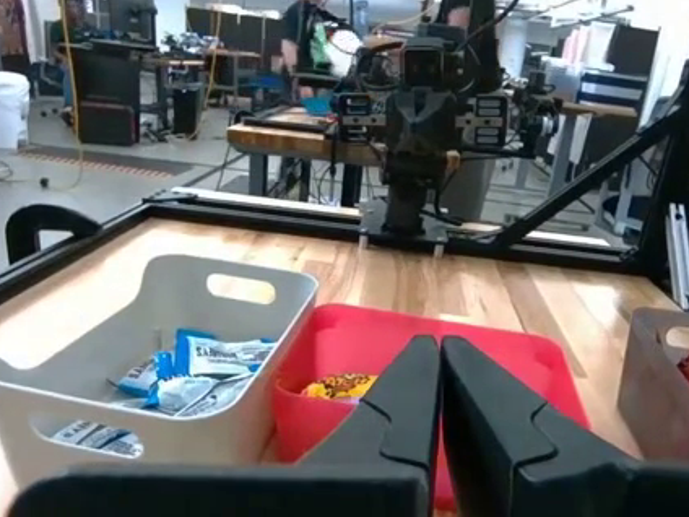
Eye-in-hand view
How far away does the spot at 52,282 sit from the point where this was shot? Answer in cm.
Approximately 56.3 cm.
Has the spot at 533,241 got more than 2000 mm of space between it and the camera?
No.
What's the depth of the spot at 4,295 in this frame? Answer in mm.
Approximately 512 mm.
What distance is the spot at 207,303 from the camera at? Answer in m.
Approximately 0.446 m.
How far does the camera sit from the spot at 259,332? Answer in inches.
Approximately 17.2 in.
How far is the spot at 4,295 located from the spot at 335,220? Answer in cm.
Approximately 43.5 cm.
